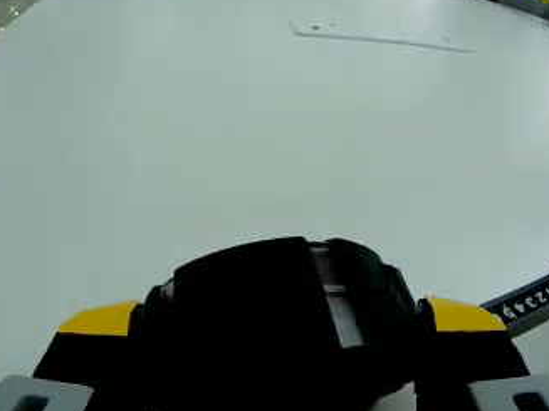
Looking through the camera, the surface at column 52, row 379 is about 0.07m away.
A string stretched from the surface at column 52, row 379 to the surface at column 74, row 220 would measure 0.15m.
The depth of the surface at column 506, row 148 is 0.29m.
